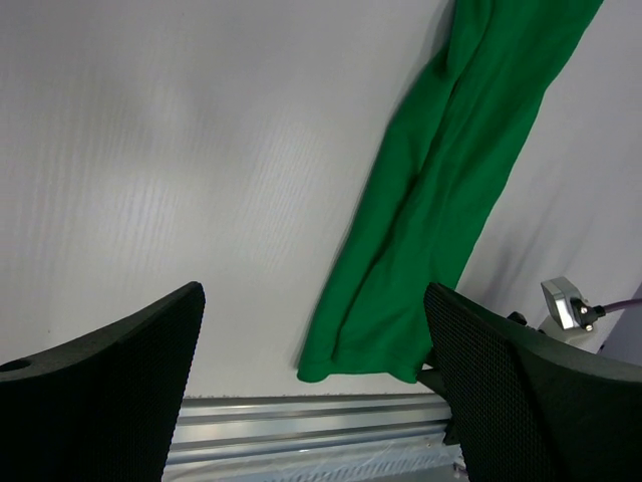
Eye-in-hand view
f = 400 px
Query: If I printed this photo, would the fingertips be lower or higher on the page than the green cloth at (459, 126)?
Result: Lower.
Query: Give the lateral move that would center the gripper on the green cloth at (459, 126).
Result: Right 117 mm.
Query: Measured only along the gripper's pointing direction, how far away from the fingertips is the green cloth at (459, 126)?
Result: 195 mm.
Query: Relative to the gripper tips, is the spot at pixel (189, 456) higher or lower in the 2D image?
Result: Lower.
